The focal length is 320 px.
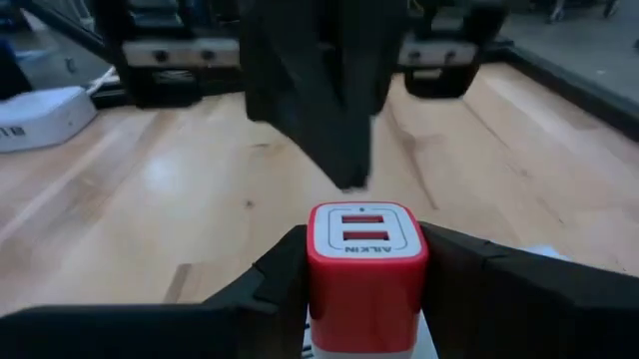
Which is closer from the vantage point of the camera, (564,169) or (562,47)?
(564,169)

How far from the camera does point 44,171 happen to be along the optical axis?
0.351 meters

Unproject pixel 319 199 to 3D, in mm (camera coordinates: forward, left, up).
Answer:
(254, 1, -14)

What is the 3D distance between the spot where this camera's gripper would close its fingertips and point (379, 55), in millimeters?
78

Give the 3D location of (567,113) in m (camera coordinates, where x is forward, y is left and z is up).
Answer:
(0.316, -0.244, 0.068)

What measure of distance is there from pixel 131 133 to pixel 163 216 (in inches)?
8.04

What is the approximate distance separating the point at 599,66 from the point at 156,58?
296.1cm

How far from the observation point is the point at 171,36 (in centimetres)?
14.6

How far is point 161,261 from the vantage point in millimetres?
221

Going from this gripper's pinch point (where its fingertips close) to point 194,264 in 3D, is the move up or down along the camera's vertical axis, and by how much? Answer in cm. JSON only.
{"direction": "down", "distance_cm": 3.7}

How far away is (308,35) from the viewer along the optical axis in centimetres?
12.9

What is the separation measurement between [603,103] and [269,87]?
322mm

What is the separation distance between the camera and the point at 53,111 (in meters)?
0.395

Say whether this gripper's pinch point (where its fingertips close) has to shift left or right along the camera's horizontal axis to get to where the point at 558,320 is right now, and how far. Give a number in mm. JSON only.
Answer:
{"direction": "right", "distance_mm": 21}

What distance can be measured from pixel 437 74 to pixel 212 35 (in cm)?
12.8

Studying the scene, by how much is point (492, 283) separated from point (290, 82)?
100 mm

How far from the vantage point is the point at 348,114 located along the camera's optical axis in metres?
0.117

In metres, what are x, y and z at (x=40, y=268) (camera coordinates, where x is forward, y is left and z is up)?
(0.229, 0.199, -0.062)

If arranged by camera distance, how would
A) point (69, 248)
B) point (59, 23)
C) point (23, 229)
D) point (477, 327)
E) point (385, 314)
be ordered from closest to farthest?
point (477, 327)
point (385, 314)
point (69, 248)
point (23, 229)
point (59, 23)

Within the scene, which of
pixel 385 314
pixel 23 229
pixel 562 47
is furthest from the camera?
pixel 562 47

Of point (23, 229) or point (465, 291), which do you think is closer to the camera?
point (465, 291)

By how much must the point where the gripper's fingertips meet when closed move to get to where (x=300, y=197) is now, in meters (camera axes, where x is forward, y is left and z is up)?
(0.151, 0.027, 0.006)

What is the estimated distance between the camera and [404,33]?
14.3 centimetres

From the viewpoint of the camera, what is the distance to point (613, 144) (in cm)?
26.6

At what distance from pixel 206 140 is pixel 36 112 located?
0.726 ft

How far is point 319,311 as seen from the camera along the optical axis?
8.4cm

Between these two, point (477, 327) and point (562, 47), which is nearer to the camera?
point (477, 327)
